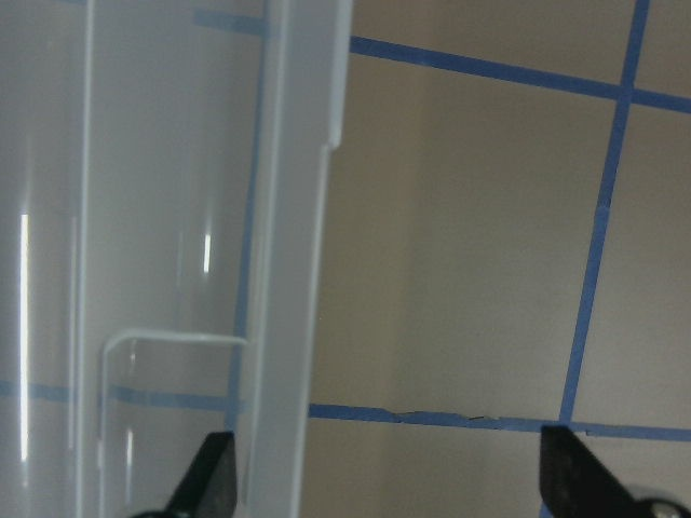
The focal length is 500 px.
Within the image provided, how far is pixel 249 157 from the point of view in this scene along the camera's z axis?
312 millimetres

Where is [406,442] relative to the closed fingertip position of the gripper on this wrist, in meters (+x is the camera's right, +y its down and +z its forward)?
(0.030, 0.073, 0.196)

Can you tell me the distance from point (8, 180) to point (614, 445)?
0.45 m

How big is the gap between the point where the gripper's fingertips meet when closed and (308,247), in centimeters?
18.1

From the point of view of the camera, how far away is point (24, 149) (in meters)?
0.29

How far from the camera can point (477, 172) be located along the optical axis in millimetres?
333

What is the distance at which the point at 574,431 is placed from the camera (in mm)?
373

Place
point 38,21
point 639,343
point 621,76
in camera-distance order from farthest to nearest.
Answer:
point 639,343 > point 621,76 > point 38,21

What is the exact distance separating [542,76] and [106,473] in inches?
15.28

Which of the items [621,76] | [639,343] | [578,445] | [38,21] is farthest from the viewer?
[639,343]

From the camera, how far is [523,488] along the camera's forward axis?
37.4 cm

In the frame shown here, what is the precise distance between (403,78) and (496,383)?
21.9 cm

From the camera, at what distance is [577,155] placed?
1.119ft

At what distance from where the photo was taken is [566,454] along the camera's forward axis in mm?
128

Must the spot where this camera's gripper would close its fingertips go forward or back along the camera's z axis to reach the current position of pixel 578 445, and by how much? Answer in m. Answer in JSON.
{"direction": "back", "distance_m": 0.029}

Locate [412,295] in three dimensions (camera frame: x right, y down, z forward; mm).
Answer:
(44, 24, 340)

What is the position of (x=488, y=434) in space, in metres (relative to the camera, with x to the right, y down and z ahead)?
(0.102, 0.127, 0.363)

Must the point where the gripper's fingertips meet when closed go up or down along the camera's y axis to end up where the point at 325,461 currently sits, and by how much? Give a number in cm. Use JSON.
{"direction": "down", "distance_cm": 8.3}

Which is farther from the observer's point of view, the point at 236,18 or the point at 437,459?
the point at 437,459

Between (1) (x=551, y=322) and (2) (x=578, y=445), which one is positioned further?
(1) (x=551, y=322)

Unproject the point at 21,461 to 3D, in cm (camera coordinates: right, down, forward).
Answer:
(-21.0, 13.0, 32.1)

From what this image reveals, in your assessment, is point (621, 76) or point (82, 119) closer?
point (82, 119)

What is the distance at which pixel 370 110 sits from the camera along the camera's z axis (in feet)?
1.04

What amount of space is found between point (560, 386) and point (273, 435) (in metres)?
0.21

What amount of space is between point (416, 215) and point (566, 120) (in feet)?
0.39

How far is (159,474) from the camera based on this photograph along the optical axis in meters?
0.34

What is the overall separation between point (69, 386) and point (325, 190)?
20.5cm
